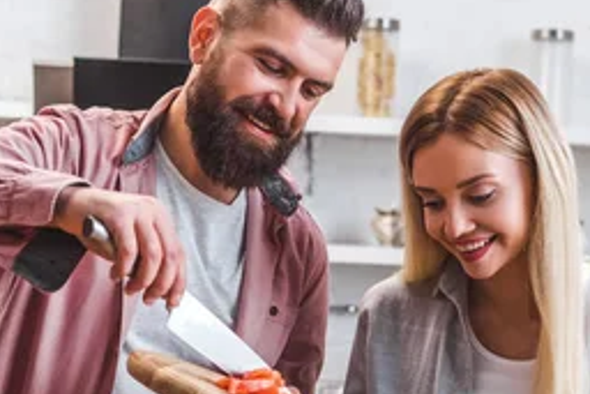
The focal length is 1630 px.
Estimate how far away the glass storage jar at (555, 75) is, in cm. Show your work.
Opposite edges: (561, 27), (561, 124)
True size ≈ 28.5 cm
Size in the image = 124 - 27 = 97 px
Depth = focal length · true size / size in the image = 1630 · 28.5 / 97 = 478.9 cm
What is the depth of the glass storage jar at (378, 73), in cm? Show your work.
Opposite edges: (381, 17), (373, 117)
True size ≈ 28.8 cm
Size in the image = √((381 - 373)² + (117 - 17)²) = 100 px
Depth = focal length · true size / size in the image = 1630 · 28.8 / 100 = 469.4 cm
